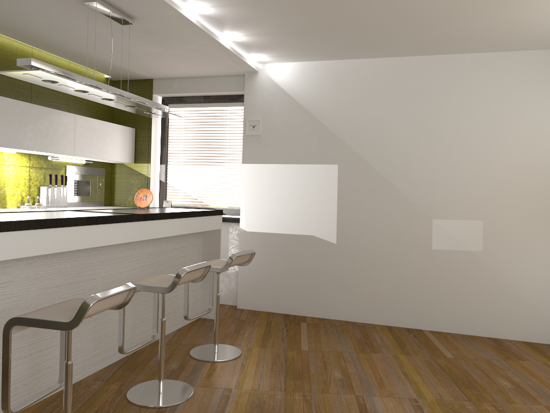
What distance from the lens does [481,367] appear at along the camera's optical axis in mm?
3794

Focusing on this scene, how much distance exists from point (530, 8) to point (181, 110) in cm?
392

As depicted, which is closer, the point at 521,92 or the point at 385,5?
the point at 385,5

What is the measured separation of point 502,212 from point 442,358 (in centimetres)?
157

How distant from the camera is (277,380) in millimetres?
3373

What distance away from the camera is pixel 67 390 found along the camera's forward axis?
2247 mm

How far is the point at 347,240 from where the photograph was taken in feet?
16.5

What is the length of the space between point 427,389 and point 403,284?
164 centimetres

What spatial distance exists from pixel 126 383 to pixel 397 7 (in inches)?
131

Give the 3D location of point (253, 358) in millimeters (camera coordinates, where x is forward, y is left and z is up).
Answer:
(3804, 169, -1212)

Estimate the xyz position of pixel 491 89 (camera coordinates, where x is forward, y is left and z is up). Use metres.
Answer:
(4.59, -2.09, 1.13)

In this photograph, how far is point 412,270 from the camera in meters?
4.84

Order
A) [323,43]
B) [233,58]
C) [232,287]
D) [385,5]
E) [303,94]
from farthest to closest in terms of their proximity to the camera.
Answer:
[232,287] → [303,94] → [233,58] → [323,43] → [385,5]

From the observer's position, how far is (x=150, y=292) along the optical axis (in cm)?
405

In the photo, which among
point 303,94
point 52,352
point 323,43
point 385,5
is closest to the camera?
point 52,352

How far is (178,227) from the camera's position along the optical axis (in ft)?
13.2

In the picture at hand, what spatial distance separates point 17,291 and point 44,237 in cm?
38

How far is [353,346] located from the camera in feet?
13.8

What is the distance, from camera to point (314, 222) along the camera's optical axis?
5.14 metres

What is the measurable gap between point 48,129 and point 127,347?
88.5 inches

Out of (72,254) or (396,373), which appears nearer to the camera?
(72,254)

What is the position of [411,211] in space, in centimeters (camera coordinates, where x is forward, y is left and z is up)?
(483, -139, -5)
